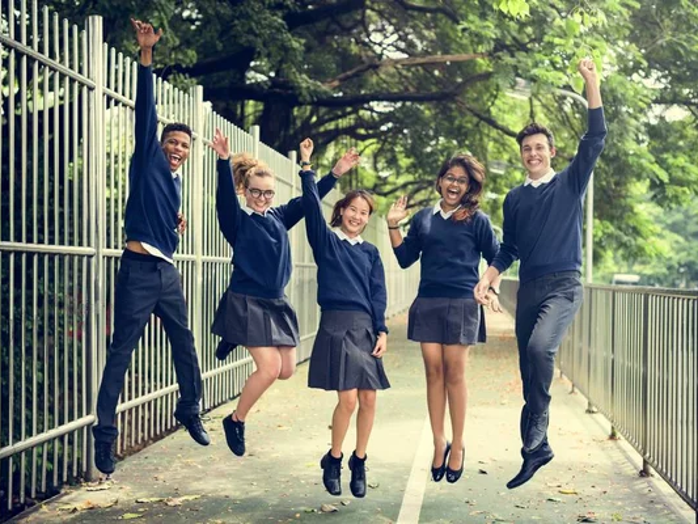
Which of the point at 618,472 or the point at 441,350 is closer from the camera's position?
the point at 441,350

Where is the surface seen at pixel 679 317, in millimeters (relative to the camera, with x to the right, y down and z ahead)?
(2077, 350, 6611)

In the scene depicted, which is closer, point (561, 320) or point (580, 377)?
point (561, 320)

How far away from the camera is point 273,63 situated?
16.1 metres

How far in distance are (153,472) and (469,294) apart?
2.59 metres

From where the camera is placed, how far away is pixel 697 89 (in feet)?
66.9

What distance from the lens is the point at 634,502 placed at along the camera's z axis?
6631mm

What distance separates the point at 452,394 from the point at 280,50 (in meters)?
10.2

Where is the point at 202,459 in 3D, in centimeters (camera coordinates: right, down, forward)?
(-110, 148, 783)

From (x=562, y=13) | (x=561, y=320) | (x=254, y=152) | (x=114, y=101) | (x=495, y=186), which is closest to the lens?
(x=561, y=320)

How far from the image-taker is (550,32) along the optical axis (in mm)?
15638

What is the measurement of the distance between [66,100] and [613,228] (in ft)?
65.4

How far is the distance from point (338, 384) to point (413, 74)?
1724cm

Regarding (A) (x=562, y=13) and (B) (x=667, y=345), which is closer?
(B) (x=667, y=345)

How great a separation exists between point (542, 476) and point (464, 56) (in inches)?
443

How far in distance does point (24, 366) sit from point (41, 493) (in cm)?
112

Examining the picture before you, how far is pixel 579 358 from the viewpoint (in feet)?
41.1

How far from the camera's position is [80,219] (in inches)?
264

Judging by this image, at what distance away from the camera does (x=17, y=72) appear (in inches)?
234

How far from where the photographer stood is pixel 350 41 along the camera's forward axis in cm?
2131

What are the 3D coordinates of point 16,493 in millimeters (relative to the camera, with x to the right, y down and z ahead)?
(-2014, 1399, 6312)

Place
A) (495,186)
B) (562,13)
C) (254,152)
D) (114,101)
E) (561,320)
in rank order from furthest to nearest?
(495,186)
(562,13)
(254,152)
(114,101)
(561,320)

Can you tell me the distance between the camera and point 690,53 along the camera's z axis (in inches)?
761
